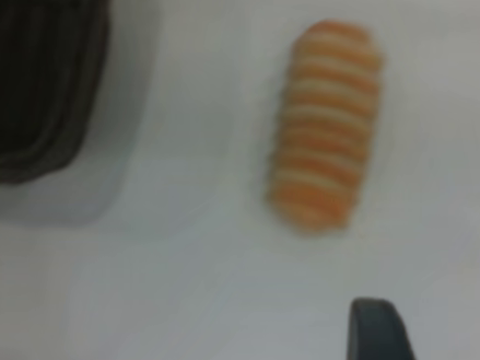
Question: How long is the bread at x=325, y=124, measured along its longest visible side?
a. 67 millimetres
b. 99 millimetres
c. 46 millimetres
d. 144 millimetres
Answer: d

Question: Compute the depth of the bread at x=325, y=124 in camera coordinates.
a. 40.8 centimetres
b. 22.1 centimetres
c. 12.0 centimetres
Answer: a

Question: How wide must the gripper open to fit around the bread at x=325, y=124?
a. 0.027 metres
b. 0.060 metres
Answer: b

